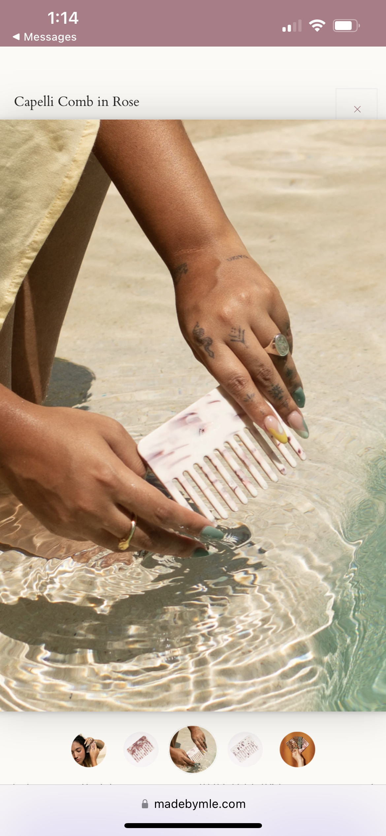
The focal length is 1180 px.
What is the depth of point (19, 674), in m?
0.938
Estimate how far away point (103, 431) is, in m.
0.857
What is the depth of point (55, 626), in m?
0.983
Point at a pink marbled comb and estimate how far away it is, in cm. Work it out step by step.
Pixel: (213, 446)
Edge pixels: (140, 451), (305, 455)
Size in the image = sqrt((305 - 140)^2 + (455 - 451)^2) = 165 px
Actual size: about 13.0 cm
Distance from the camera = focal length * actual size / size in the image = 1180 * 13.0 / 165 = 93.0 cm
